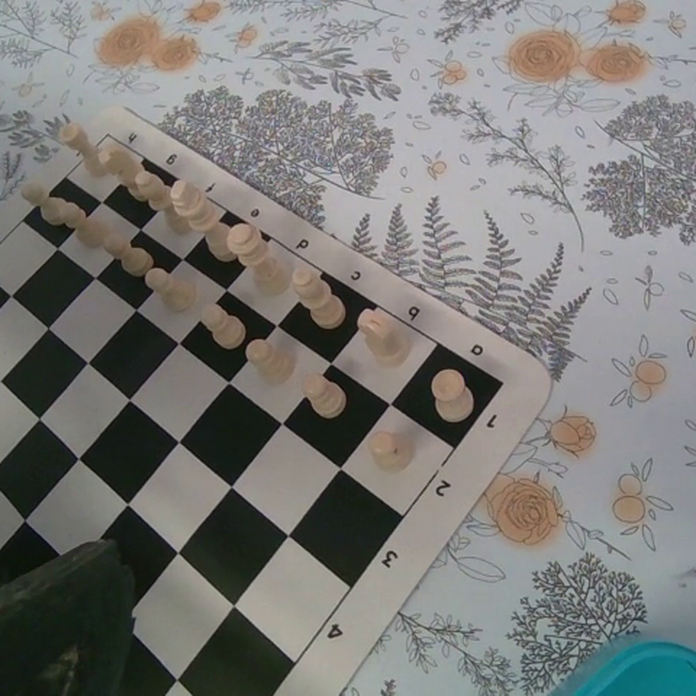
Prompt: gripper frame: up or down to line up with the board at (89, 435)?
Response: Down.

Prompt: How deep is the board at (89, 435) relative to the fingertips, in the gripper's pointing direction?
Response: 18.7 cm.

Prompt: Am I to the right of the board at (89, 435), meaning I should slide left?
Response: Yes.

